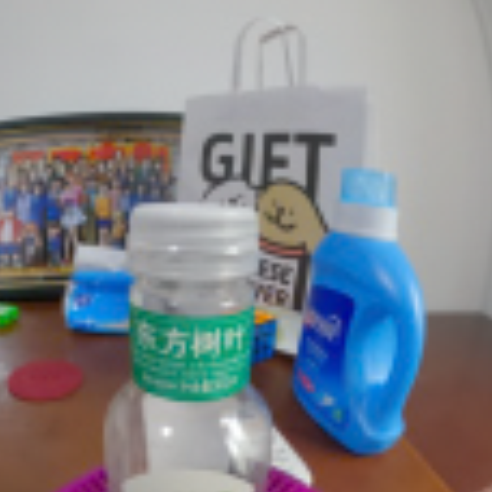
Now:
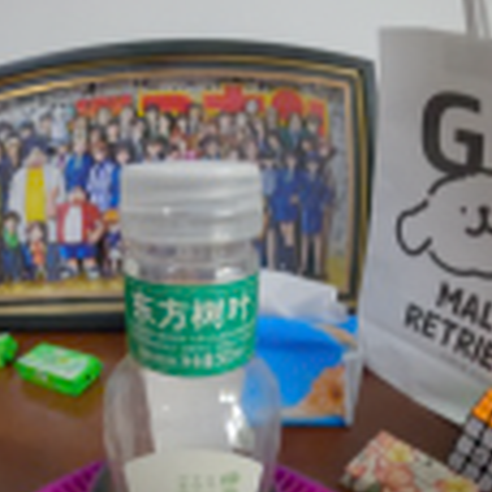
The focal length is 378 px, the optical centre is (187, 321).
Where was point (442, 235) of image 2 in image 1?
hidden
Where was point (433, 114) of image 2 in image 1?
[207, 148]
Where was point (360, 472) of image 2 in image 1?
hidden
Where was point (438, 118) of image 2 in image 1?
[209, 151]
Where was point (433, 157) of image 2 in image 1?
[206, 175]
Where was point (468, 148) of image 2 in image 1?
[225, 166]
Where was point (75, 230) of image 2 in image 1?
[8, 236]
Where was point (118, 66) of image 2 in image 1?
[38, 131]
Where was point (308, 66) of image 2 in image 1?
[156, 124]
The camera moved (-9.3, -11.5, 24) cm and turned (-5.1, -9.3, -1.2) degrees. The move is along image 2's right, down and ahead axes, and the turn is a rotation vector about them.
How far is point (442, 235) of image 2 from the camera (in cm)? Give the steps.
Same point in image 1: hidden, so can't triangulate
Estimated depth ~ 25.6 cm
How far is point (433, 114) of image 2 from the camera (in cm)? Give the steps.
Same point in image 1: (207, 148)
Lens distortion: too large to triangulate
Estimated depth ~ 22.6 cm
